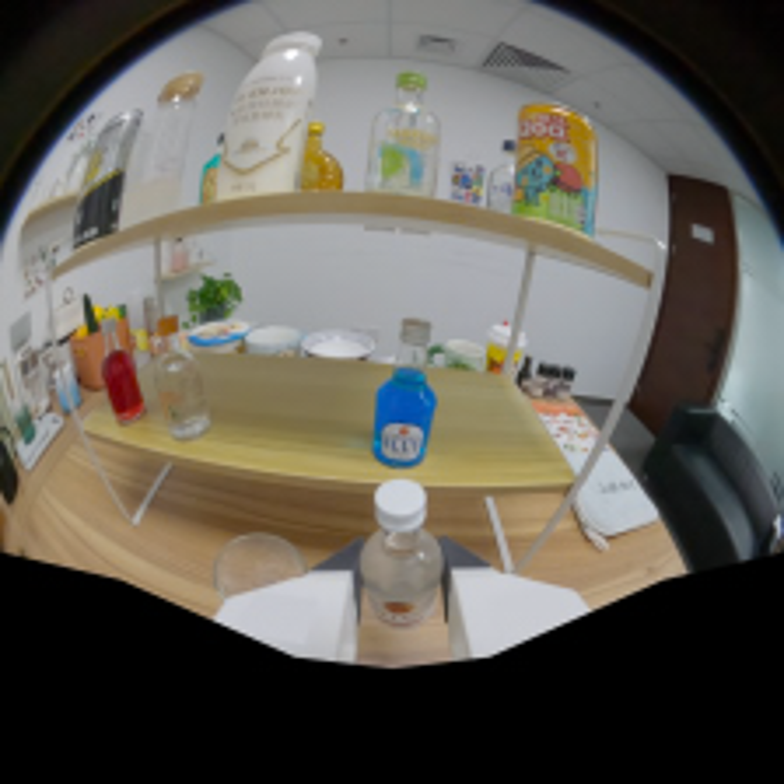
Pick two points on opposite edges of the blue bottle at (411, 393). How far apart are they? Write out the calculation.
Actual size ≈ 3.3 cm
Endpoints: (379, 393), (432, 393)
Size in pixels = 432 − 379 = 53 px
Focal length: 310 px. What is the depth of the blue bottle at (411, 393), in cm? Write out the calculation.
Depth = focal length × actual size ÷ size in pixels = 310 × 3.3 ÷ 53 = 19.3 cm
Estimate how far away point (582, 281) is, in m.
1.837
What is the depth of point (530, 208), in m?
0.136
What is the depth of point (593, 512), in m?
0.341
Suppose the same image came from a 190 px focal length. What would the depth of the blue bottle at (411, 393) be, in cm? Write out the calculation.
Depth = focal length × actual size ÷ size in pixels = 190 × 3.3 ÷ 53 = 11.8 cm
